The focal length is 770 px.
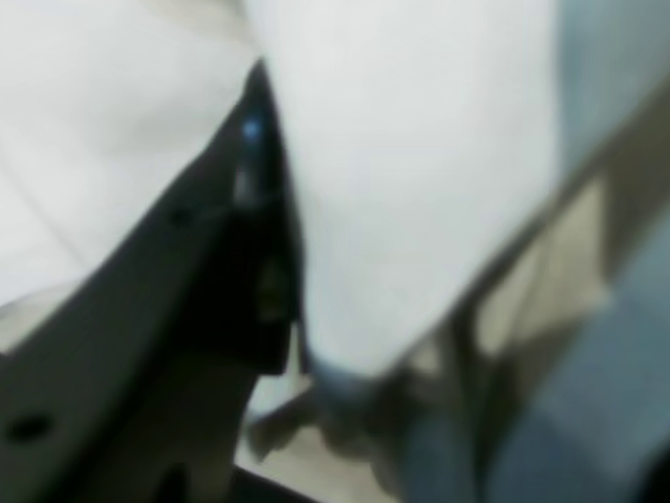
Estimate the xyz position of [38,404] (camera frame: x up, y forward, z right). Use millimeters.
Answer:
(-12, 62, -23)

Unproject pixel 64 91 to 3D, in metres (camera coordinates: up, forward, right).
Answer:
(0.031, 0.147, -0.051)

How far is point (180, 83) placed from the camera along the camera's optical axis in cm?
13.3

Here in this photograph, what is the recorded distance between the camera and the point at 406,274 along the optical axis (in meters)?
0.10

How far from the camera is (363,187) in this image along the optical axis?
9.6 cm

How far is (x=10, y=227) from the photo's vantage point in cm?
17.4

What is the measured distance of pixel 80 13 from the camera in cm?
13.8

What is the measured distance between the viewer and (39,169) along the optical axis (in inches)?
6.28

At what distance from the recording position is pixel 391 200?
0.314ft

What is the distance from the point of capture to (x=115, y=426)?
0.06 meters

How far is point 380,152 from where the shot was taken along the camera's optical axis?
0.10 meters
